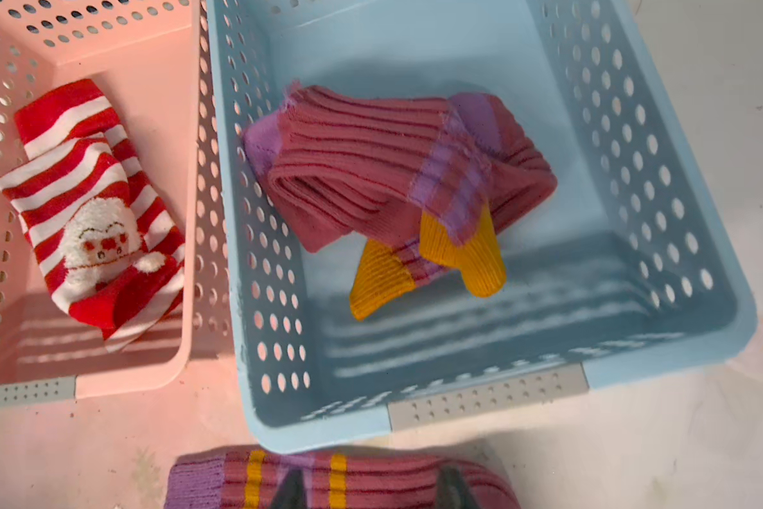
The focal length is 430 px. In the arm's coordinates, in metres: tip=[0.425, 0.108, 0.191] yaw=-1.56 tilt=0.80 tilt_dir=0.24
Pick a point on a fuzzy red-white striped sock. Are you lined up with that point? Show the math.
Fuzzy red-white striped sock: pixel (103, 235)
Spot straight below the gripper: (429, 423)
Error right in the picture ~ -0.196 m
Error up in the picture ~ 0.104 m
Picture right, in the arm's axes = (cos(yaw), sin(yaw)) = (cos(-1.56), sin(-1.56)) = (0.011, -1.000)
Picture up, in the arm's axes = (-sin(yaw), cos(yaw)) = (1.000, 0.011)
Move = error right * picture right + error up * picture up = -0.196 * (0.011, -1.000) + 0.104 * (1.000, 0.011) = (0.102, 0.197) m
Target = tip + move = (0.425, 0.108) + (0.102, 0.197) = (0.527, 0.305) m
Length of the move = sqrt(0.102**2 + 0.197**2) = 0.222 m
Lined up (within 0.02 m)? 0.222 >= 0.02, so no
